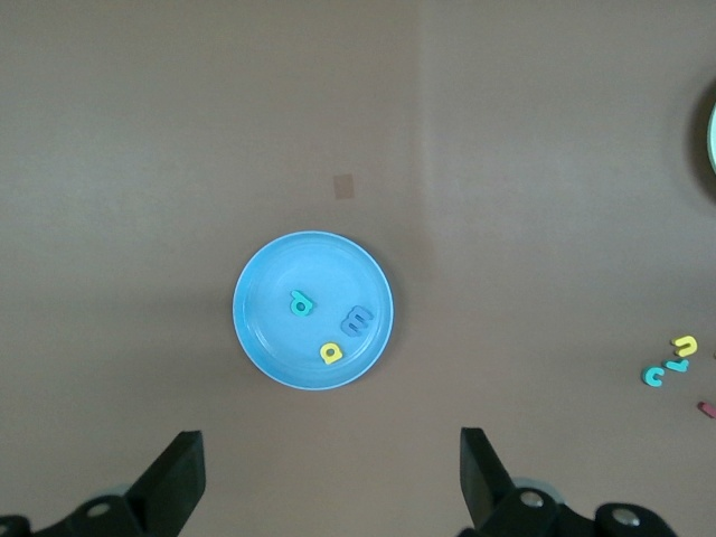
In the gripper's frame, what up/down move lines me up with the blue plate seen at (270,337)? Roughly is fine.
Down 0.05 metres.
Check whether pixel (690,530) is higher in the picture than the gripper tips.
No.
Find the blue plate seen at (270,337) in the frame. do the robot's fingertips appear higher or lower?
Lower.
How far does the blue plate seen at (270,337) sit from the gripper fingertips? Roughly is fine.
Roughly 0.40 metres.
